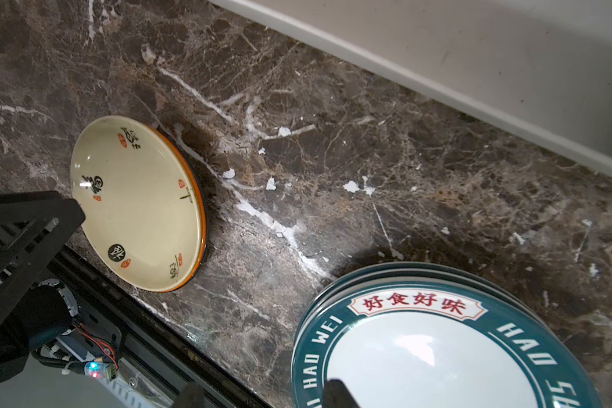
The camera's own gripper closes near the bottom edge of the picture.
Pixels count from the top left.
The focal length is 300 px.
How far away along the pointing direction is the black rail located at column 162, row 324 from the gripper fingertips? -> Something like 19.5 cm.
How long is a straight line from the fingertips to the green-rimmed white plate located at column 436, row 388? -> Estimated at 17.7 cm.
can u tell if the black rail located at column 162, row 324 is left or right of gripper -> Should be left.
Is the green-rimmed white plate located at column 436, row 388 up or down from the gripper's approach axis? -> Shift down.
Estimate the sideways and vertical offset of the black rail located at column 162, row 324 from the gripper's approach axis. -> The gripper should go 11.4 cm to the left and 15.6 cm down.
